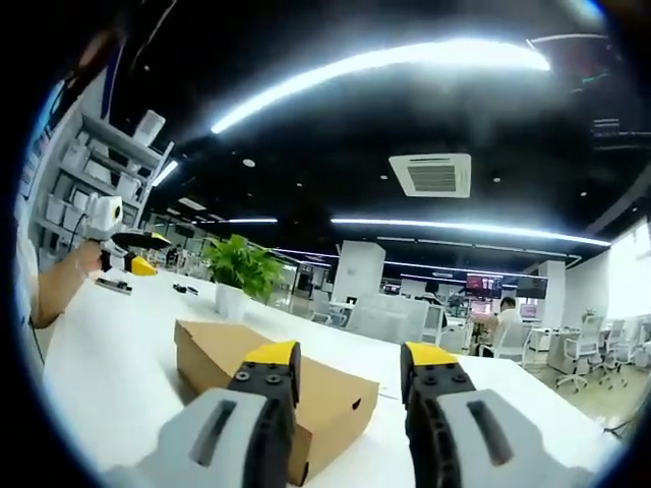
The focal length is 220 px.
**Question:** What's the depth to the plant located at 239,269? Answer in a sentence.
**Answer:** The depth of the plant located at 239,269 is 0.74 m.

**Question:** What depth would a depth sensor at the camera report for the box located at 331,394? Answer in a sentence.
**Answer:** The box located at 331,394 lies at roughly 0.19 m from the camera.

**Question:** Depth-wise, which is further back, point 285,113 or point 353,90? Answer in a sentence.
**Answer:** Of point 285,113 and point 353,90, the one sitting further away is point 285,113.

**Question:** I'd like the distance from the camera to point 522,248. Answer in a sentence.
**Answer:** Relative to the camera, point 522,248 sits at a depth of 3.63 m.

**Question:** Camera-to-point 461,221 range? Answer in a sentence.
**Answer:** The camera's distance to point 461,221 comes out to 3.40 m.

**Question:** I'd like the distance from the camera to point 229,204. Answer in a sentence.
**Answer:** Seen from the camera, point 229,204 lies at a depth of 4.81 m.

**Question:** Between the plant located at 239,269 and the box located at 331,394, what's the distance? Answer in a sentence.
**Answer:** A straight line from the plant located at 239,269 to the box located at 331,394 would be 0.67 m long.

**Question:** Looking at this photo, what's the depth of point 480,379? Answer in a sentence.
**Answer:** Along the camera's viewing axis, point 480,379 is 0.46 m out.

